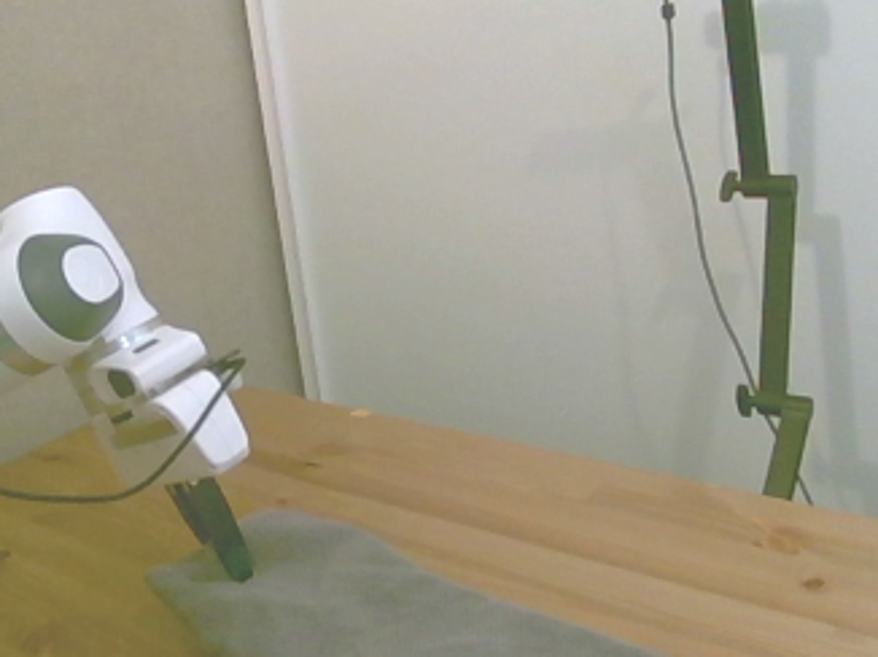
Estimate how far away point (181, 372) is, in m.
0.80
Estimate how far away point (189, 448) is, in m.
0.80
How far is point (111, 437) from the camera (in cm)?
91.2
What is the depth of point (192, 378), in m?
0.79
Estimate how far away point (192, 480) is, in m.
0.84
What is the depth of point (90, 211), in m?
0.84
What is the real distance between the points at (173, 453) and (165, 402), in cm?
6.5
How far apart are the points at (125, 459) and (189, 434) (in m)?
0.15
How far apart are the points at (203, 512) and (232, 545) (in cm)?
3.7
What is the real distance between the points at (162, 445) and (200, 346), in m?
0.09
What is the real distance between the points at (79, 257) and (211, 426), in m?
0.16
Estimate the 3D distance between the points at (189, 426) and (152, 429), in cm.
7.8
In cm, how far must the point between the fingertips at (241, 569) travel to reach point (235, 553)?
2.1
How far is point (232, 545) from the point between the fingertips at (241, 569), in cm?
2.8
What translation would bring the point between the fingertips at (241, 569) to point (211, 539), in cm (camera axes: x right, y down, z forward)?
-2.3, -2.7, -1.2
